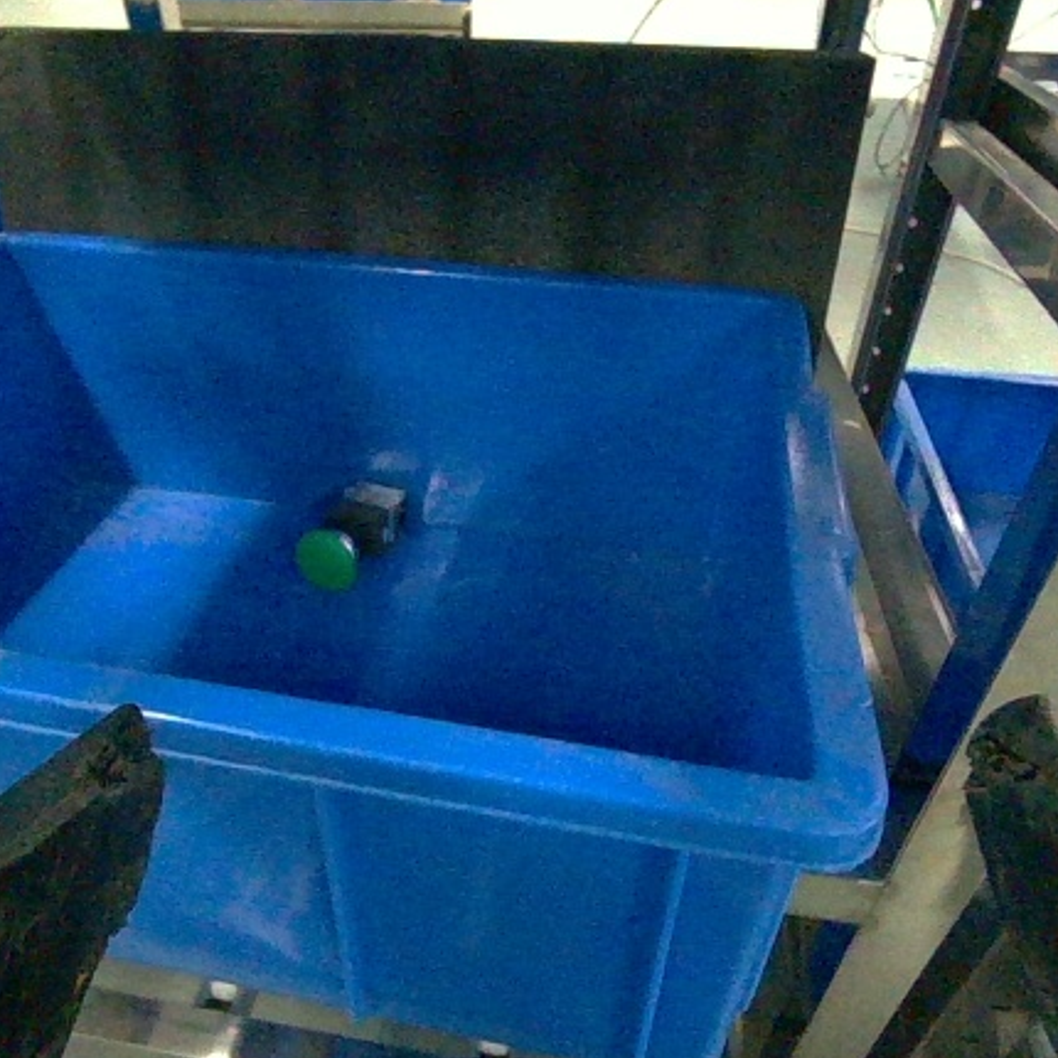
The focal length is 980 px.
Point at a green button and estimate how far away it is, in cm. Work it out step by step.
Position in the image: (328, 557)
Endpoints: (296, 560), (357, 560)
Span in the image = 357 - 296 = 61 px
Real span ≈ 3.6 cm
Depth = focal length * real span / span in the image = 980 * 3.6 / 61 = 57.8 cm
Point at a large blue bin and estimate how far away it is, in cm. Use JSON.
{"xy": [510, 791], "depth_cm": 24.1}
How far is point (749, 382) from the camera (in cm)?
51.7
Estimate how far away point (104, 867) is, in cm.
9.2
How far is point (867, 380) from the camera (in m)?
0.999
